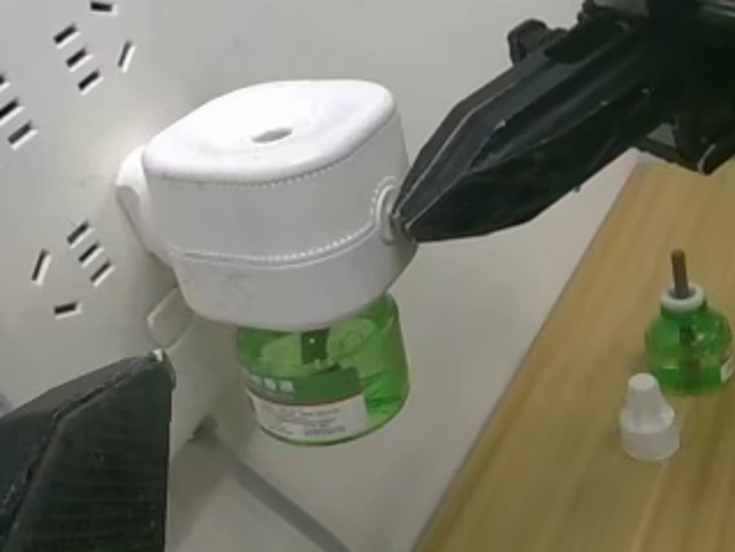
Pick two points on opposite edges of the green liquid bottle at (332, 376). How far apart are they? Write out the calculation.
Actual size ≈ 3.8 cm
Edge pixels: (251, 396), (404, 359)
Size in pixels = √((404 − 251)² + (396 − 359)²) = 157 px
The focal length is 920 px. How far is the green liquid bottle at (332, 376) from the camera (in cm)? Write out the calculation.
Depth = focal length × actual size ÷ size in pixels = 920 × 3.8 ÷ 157 = 22.3 cm
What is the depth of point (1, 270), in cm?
20.8
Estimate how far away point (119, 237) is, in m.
0.240
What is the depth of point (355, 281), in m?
0.198
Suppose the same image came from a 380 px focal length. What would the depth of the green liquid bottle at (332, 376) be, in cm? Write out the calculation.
Depth = focal length × actual size ÷ size in pixels = 380 × 3.8 ÷ 157 = 9.2 cm
